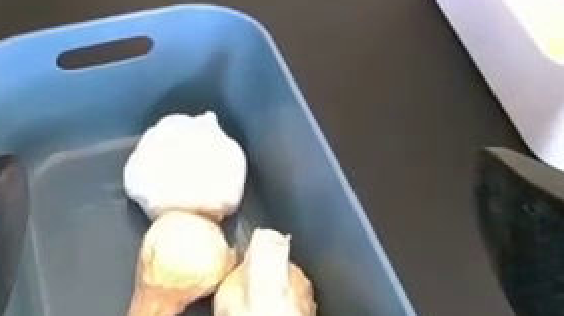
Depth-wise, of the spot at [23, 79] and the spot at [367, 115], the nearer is the spot at [23, 79].
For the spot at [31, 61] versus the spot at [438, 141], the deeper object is the spot at [438, 141].
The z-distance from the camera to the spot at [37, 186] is 0.323 m.
